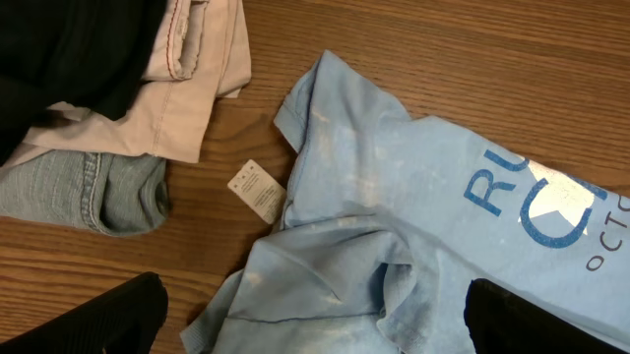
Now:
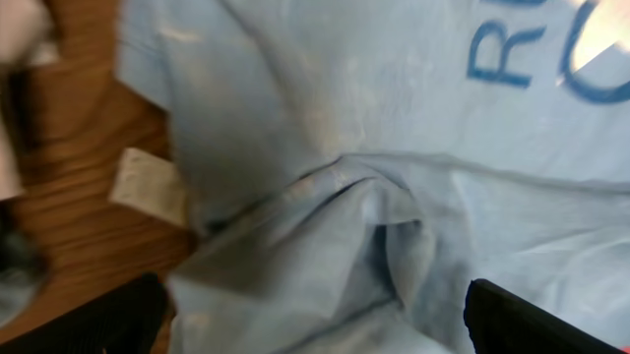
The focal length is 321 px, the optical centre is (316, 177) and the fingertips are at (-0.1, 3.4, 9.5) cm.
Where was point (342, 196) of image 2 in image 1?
[370, 235]
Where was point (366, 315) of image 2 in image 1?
[357, 317]
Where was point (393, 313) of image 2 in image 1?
[374, 320]
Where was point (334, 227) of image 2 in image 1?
[361, 250]
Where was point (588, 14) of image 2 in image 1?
[541, 187]
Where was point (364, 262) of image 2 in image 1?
[366, 284]
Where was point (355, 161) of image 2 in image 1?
[383, 219]
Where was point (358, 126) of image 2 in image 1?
[391, 200]
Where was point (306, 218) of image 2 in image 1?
[345, 241]
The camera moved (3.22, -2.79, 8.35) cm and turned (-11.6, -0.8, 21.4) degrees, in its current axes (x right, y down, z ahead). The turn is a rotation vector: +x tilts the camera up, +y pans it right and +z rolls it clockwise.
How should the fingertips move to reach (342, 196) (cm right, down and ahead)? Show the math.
In image 1: (370, 235)
Lens distortion: small
Corrected for the turn = (370, 235) rotated by (11.6, 0.8, -21.4) degrees = (379, 147)
Disparity in y = 147 - 196 = -49 px
Pixels from centre = 147 - 177 = -30 px
Depth = (focal length * move down - pixels from centre * move ahead) / disparity = (321 * (-2.79) - (-30) * 8.35) / (-49) = (-895.59 - (-250.5)) / (-49) = -645.09 / (-49) = 13.2 cm
Right of the camera = (x - centre x) * depth / focal length = (342 - 316) * 13.2 / 321 = 1.1 cm
Down from the camera = (y - centre y) * depth / focal length = (196 - 177) * 13.2 / 321 = 0.8 cm
Offset = (right, down, depth) - fingertips = (1.1, 0.8, 13.2) - (-0.1, 3.4, 9.5) = (1.2, -2.6, 3.7) cm
Between the fingers? no
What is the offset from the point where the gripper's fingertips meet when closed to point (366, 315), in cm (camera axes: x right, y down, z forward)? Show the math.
In image 1: (357, 317)
Lens distortion: small
Corrected for the turn = (357, 317) rotated by (11.6, 0.8, -21.4) degrees = (393, 223)
Disparity in y = 223 - 315 = -92 px
Pixels from centre = 223 - 177 = 46 px
Depth = (focal length * move down - pixels from centre * move ahead) / disparity = (321 * (-2.79) - 46 * 8.35) / (-92) = (-895.59 - 384.1) / (-92) = -1279.69 / (-92) = 13.9 cm
Right of the camera = (x - centre x) * depth / focal length = (366 - 316) * 13.9 / 321 = 2.2 cm
Down from the camera = (y - centre y) * depth / focal length = (315 - 177) * 13.9 / 321 = 6.0 cm
Offset = (right, down, depth) - fingertips = (2.2, 6.0, 13.9) - (-0.1, 3.4, 9.5) = (2.3, 2.6, 4.4) cm
Between the fingers? no
